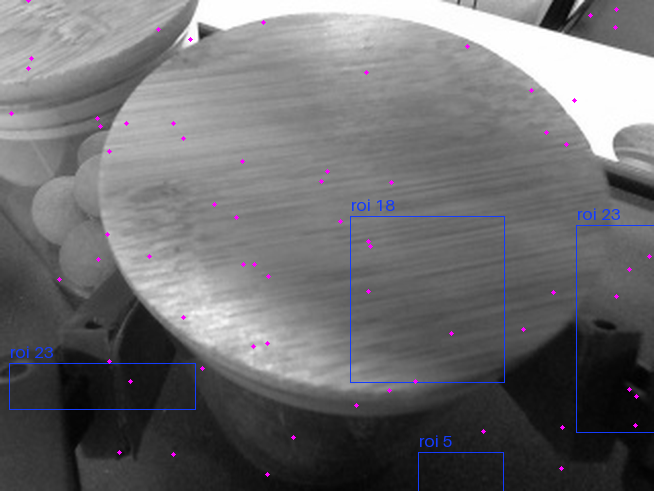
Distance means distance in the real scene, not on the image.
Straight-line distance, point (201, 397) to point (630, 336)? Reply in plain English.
Taking depth into account, point (201, 397) and point (630, 336) are 9.8cm apart.
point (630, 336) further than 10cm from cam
No.
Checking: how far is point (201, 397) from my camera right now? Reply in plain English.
The photo places point (201, 397) at a depth of 11.9cm.
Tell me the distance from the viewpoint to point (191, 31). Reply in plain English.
The camera is separated from point (191, 31) by 8.6cm.
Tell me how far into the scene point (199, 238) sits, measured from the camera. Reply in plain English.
From the lens, point (199, 238) is about 4.4cm away.
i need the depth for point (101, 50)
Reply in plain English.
Point (101, 50) is at a depth of 7.3cm.
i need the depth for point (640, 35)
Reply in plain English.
The distance between the lens and point (640, 35) is 71.5cm.
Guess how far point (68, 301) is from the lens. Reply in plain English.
The depth of point (68, 301) is 13.7cm.
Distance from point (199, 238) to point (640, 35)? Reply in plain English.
The direct distance between point (640, 35) and point (199, 238) works out to 88.6cm.
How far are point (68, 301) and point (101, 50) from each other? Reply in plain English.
The distance separating point (68, 301) and point (101, 50) is roughly 9.4cm.
